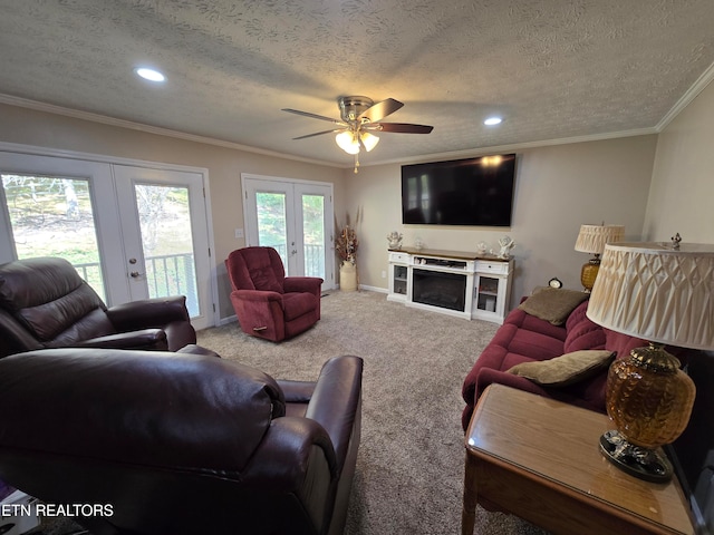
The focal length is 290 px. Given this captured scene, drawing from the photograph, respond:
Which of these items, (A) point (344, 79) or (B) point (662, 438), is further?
(A) point (344, 79)

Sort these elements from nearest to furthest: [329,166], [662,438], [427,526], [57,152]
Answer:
[662,438], [427,526], [57,152], [329,166]

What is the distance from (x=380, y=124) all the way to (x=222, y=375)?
2.18 meters

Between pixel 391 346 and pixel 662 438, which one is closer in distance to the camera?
pixel 662 438

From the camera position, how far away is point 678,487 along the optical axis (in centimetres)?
91

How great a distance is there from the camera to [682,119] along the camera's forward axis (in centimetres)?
232

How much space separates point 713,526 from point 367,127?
9.02ft

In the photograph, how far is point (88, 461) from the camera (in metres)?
0.62

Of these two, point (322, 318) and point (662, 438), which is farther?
point (322, 318)

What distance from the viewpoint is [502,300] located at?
381 centimetres

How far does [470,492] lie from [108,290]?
11.5 ft

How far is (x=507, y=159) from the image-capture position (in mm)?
3783

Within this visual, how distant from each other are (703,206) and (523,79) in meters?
1.37

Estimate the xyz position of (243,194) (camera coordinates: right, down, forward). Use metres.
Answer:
(-1.57, -1.01, 3.95)

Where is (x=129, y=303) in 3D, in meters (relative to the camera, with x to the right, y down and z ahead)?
(-1.92, 0.31, 2.41)

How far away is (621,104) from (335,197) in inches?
155

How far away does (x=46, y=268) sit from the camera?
2.02 m

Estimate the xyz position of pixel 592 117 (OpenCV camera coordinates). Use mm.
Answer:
(2241, -1425, 2709)

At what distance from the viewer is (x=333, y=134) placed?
3.28 meters

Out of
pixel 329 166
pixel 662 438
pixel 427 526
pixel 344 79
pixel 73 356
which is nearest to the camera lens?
pixel 73 356

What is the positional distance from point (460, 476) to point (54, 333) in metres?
2.64

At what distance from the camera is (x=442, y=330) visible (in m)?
3.62

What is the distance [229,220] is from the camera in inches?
151
